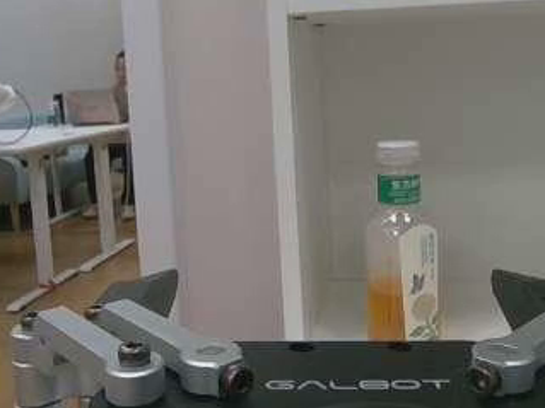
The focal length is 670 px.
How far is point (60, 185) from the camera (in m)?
4.745
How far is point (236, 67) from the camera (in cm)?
87.7
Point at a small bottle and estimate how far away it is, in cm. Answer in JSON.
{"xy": [404, 260], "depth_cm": 61.9}
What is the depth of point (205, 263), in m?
0.908
